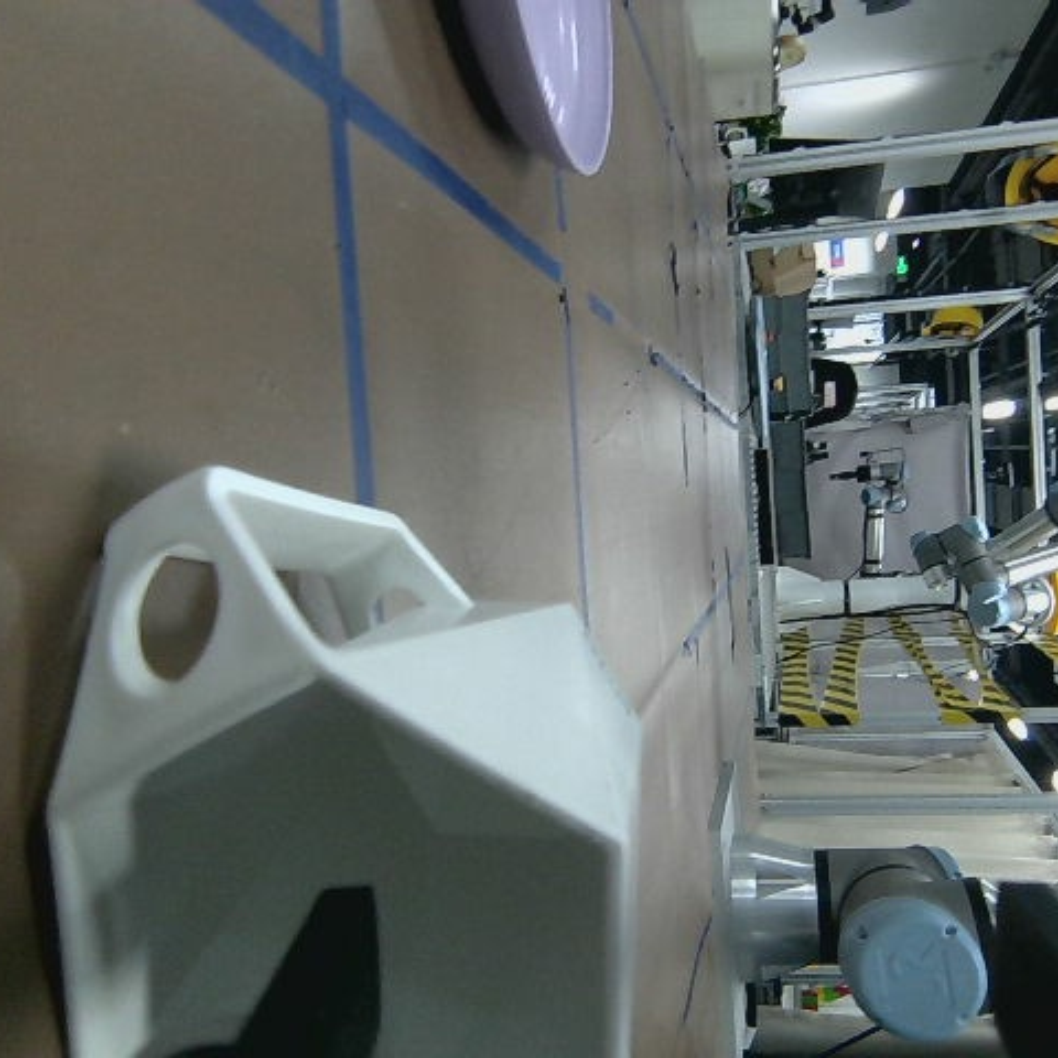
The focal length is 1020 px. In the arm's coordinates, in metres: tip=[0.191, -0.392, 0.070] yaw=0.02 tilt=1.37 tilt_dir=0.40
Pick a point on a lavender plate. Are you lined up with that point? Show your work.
Lavender plate: pixel (549, 120)
Going straight down, the gripper lands at: (235, 894)
Error right in the picture ≈ 0.114 m
Error up in the picture ≈ 0.236 m
Picture right, in the arm's axes = (cos(yaw), sin(yaw)) = (cos(0.02), sin(0.02)) = (1.000, 0.020)
Picture up, in the arm's axes = (-sin(yaw), cos(yaw)) = (-0.020, 1.000)
Move = error right × picture right + error up × picture up = 0.114 × (1.000, 0.020) + 0.236 × (-0.020, 1.000) = (0.109, 0.238) m
New position = tip + move = (0.191, -0.392) + (0.109, 0.238) = (0.300, -0.154) m
Distance to move = √(0.109² + 0.238²) = 0.262 m
Lined up (within 0.02 m)? 0.262 ≥ 0.02, so no
